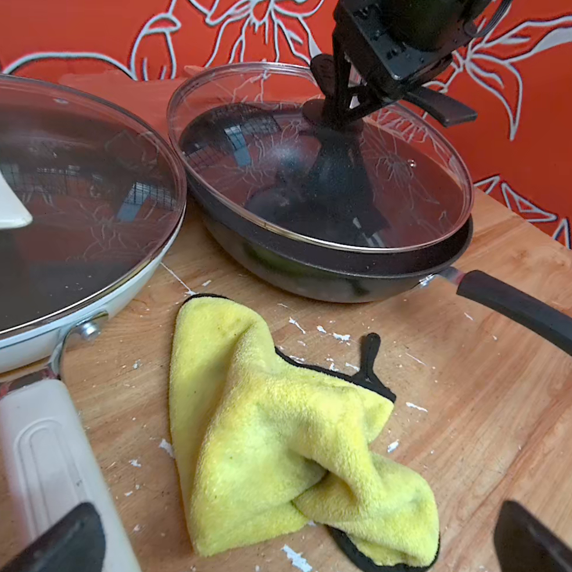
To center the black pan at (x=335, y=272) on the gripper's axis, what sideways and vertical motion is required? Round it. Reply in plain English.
In gripper coordinates, pointing the fingers straight at the black pan at (x=335, y=272) calls for a shift of 3 centimetres to the right and 3 centimetres down.
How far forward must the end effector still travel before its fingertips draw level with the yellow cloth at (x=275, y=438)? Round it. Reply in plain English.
The approach-axis offset between the TCP and the yellow cloth at (x=275, y=438) is 10 centimetres.
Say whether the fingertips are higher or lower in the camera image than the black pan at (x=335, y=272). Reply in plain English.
The fingertips are lower in the camera image.
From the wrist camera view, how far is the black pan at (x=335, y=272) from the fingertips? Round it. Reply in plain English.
From the fingertips, the distance to the black pan at (x=335, y=272) comes to 23 centimetres.
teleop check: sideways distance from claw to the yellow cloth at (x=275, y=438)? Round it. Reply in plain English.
The left-right offset of the yellow cloth at (x=275, y=438) with respect to the end effector is 1 centimetre to the left.
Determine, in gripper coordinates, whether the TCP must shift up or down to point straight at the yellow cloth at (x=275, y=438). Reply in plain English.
To aim directly at the yellow cloth at (x=275, y=438), the end effector must shift, in its own frame, down.
